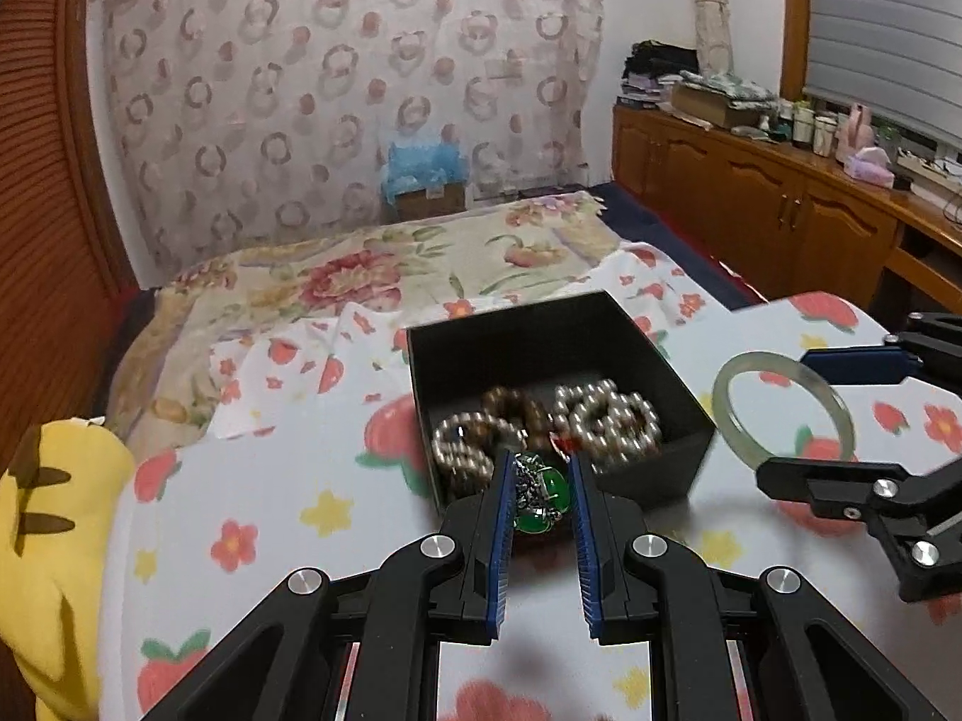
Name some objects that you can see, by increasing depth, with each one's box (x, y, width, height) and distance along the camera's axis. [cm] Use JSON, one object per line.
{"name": "pearl bracelet", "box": [431, 412, 96, 71], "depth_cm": 20.9}
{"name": "pearl bracelet", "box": [553, 380, 109, 87], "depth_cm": 23.0}
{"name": "black open box", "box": [407, 292, 308, 221], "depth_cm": 28.0}
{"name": "pink bottle", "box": [837, 104, 37, 60], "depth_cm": 106.8}
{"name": "wooden cabinet", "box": [786, 178, 111, 128], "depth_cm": 109.3}
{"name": "cardboard box", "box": [671, 83, 91, 47], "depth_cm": 141.2}
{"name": "wooden cabinet", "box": [701, 149, 101, 150], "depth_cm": 141.6}
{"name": "cardboard box", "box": [393, 182, 72, 40], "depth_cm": 167.4}
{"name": "blue plastic bag", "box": [382, 142, 86, 63], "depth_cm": 175.0}
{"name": "wooden cabinet", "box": [647, 135, 70, 114], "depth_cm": 175.1}
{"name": "wooden cabinet", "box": [612, 119, 45, 80], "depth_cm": 197.3}

